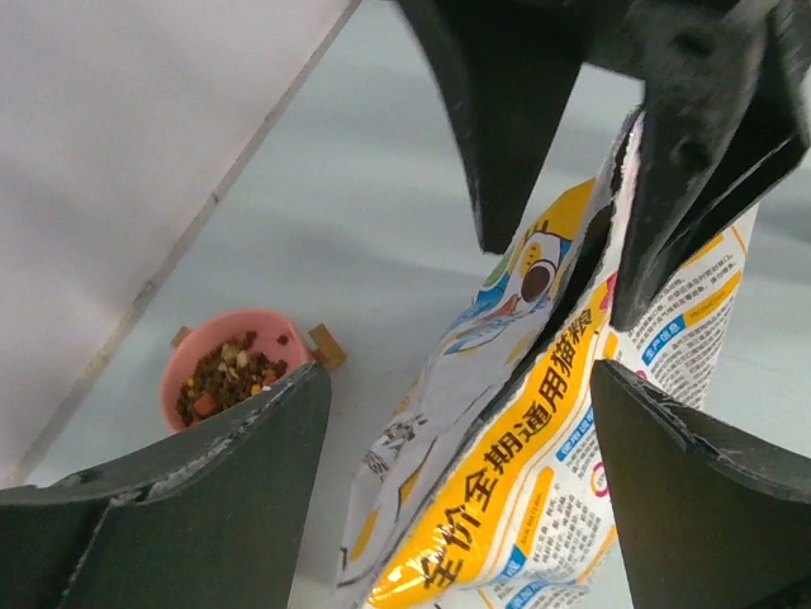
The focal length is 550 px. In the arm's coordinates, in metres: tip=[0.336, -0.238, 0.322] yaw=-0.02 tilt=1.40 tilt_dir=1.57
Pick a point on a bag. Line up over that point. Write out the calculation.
Bag: pixel (480, 529)
Where the gripper would land: (478, 425)
Offset right in the image: about -0.006 m
Offset up in the image: about -0.026 m
Image right, in the arm's axes = (cos(yaw), sin(yaw)) = (cos(-0.02), sin(-0.02)) = (1.000, -0.020)
Image up, in the arm's axes = (-sin(yaw), cos(yaw)) = (0.020, 1.000)
Move = offset right * image right + offset up * image up = -0.006 * (1.000, -0.020) + (-0.026) * (0.020, 1.000) = (-0.007, -0.026) m
New position = tip + move = (0.336, -0.238) + (-0.007, -0.026) = (0.329, -0.264) m
Distance to move = sqrt((-0.007)^2 + (-0.026)^2) = 0.027 m
Lined up to begin with (within 0.02 m)? 0.027 >= 0.02, so no
